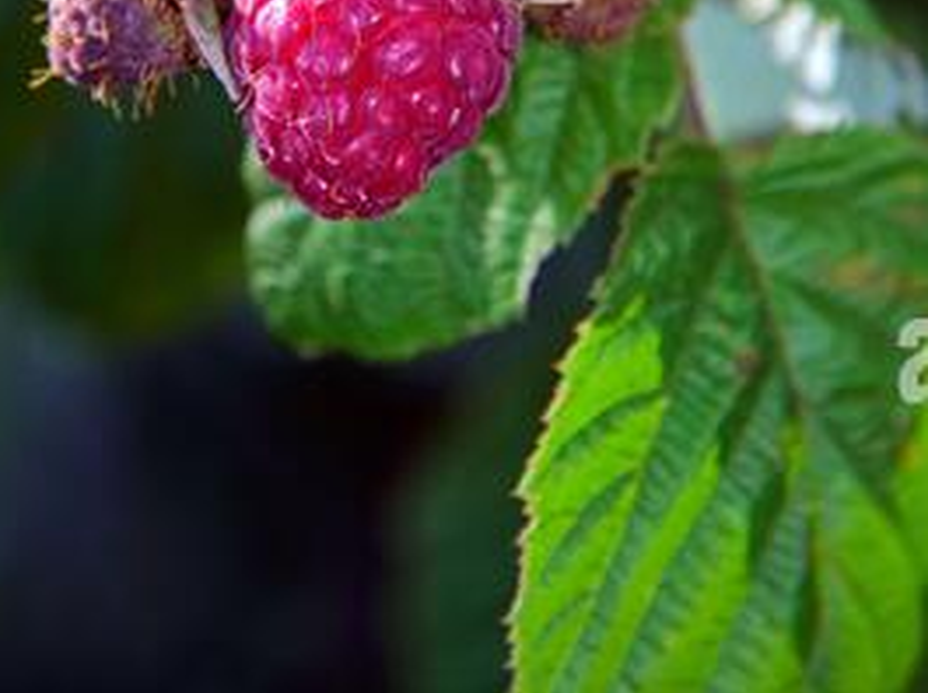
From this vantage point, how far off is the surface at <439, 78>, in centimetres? ~25.1 centimetres
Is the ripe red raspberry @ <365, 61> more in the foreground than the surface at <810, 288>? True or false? true
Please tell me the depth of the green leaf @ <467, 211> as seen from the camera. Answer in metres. ~0.288 metres
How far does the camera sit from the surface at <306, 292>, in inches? ~11.4 inches
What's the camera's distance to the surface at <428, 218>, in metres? ~0.288 metres
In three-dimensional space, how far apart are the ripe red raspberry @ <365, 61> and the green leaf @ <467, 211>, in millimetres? ~39 millimetres
